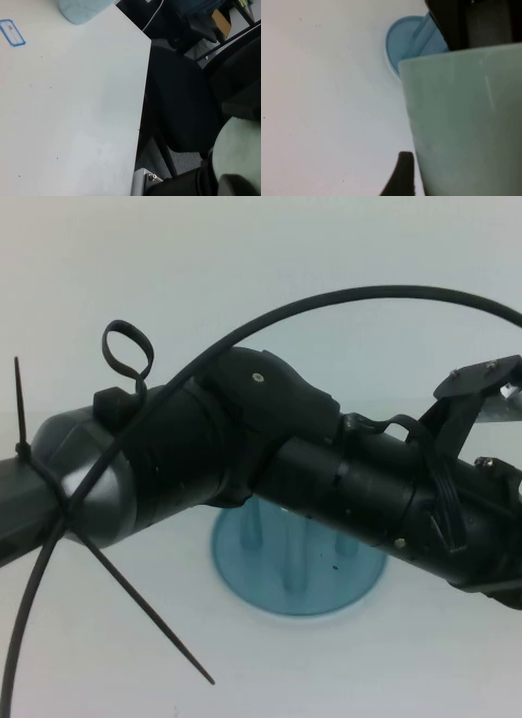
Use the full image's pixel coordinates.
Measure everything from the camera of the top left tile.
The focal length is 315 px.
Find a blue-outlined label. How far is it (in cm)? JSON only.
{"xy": [11, 32], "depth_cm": 42.0}
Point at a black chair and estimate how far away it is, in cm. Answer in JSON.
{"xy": [180, 109], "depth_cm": 127.2}
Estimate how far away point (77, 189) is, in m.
0.382
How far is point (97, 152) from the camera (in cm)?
43.7
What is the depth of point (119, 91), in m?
0.542
